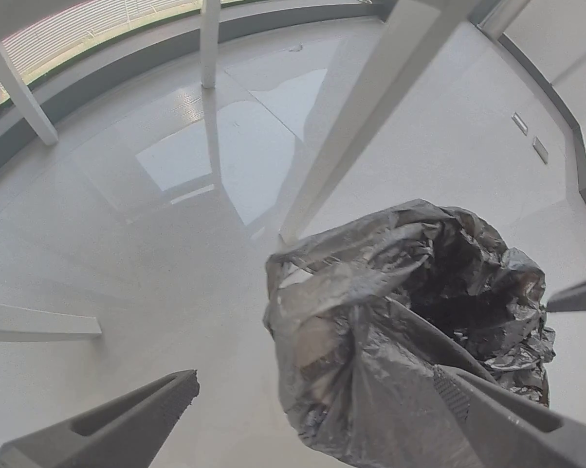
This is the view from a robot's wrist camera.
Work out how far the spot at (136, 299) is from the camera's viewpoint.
13 in.
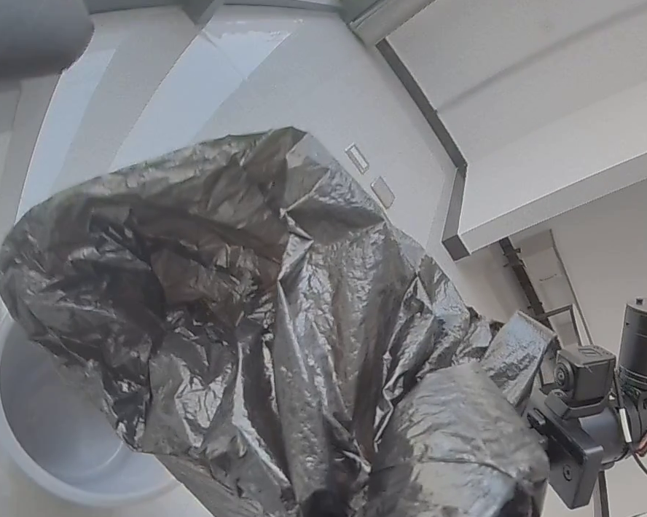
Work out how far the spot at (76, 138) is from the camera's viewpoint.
26 in.
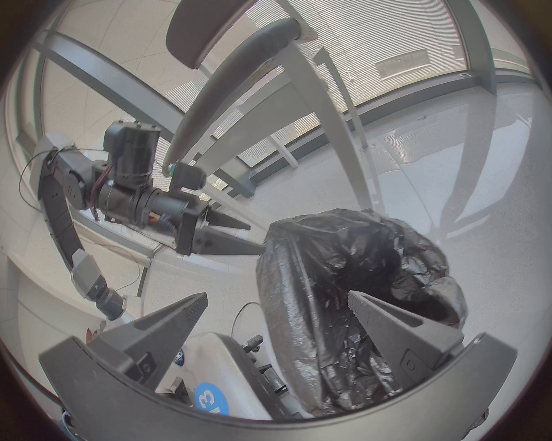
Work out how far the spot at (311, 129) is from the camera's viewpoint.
26 in.
